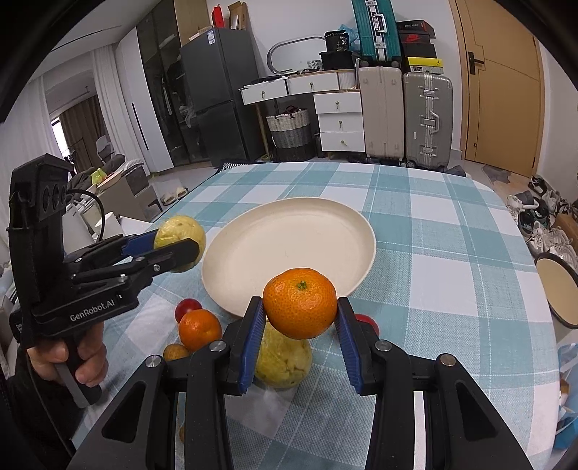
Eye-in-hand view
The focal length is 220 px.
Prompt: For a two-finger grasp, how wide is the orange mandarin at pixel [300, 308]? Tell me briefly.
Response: About 0.038 meters.

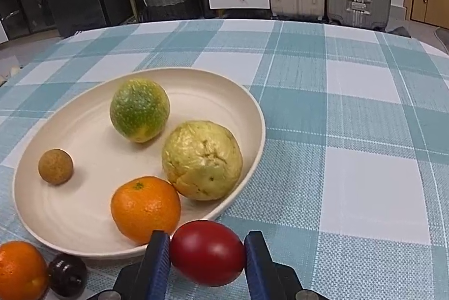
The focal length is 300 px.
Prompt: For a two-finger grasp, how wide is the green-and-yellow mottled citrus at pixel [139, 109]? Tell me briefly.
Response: About 0.046 meters.

